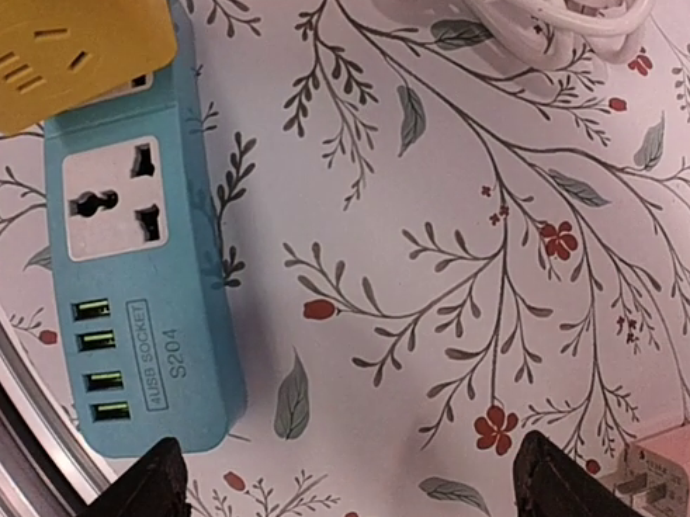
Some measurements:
Compared with the teal plastic power strip at column 144, row 315, does the plug at column 31, row 6 have more room between it and the photo's top edge?

No

Does reaching the plug at column 31, row 6 with the camera take a longer move than reaching the teal plastic power strip at column 144, row 315?

No

Which half of the photo could you skip when looking for the teal plastic power strip at column 144, row 315, right or left?

Right

Pushing the teal plastic power strip at column 144, row 315 from its left side in the image, would it travel toward the edge or the middle of the photo?

The middle

